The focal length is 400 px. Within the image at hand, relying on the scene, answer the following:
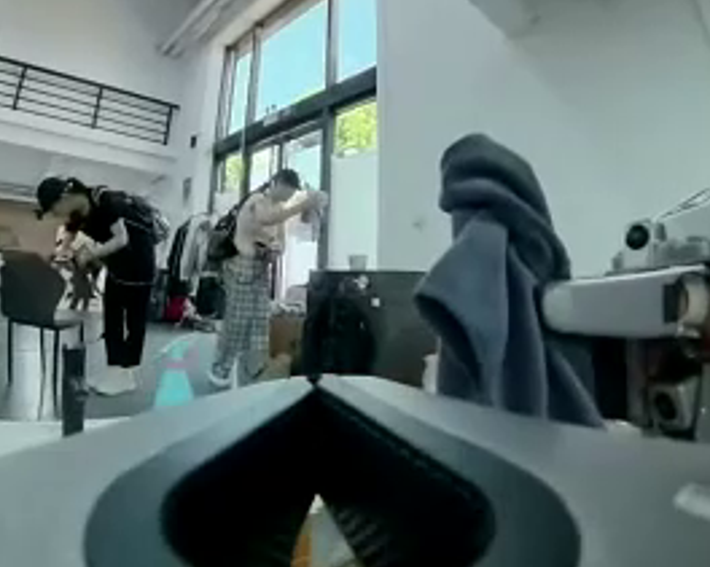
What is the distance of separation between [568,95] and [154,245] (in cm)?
272.7

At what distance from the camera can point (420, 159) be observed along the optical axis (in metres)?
2.90

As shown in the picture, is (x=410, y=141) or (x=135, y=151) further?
(x=135, y=151)

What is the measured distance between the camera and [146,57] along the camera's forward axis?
541.1 centimetres

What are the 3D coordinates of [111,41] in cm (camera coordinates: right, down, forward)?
(-387.7, -374.1, 494.9)

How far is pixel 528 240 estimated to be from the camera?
0.663 ft

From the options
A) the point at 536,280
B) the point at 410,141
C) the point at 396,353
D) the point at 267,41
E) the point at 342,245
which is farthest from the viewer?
the point at 267,41

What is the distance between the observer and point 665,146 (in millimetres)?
1806

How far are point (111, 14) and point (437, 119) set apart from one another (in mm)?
5791

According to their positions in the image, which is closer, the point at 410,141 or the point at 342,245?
the point at 410,141

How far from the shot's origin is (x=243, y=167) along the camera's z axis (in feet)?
16.29

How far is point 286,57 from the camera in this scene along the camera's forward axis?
14.834 ft

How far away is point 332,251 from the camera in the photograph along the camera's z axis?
3993 mm

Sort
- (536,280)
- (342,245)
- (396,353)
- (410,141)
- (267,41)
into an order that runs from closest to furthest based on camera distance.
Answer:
(536,280)
(396,353)
(410,141)
(342,245)
(267,41)

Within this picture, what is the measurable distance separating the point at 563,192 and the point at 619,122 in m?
0.50

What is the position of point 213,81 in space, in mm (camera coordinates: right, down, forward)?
(-2127, -3022, 5357)

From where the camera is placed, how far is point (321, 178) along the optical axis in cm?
405.7

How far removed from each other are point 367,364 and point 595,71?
81.49 inches

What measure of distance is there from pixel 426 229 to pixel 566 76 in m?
1.37

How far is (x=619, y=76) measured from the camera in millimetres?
1896

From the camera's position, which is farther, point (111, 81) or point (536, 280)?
point (111, 81)

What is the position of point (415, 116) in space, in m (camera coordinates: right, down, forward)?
(0.487, -1.249, 2.905)

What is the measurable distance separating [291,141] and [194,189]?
189.0 cm
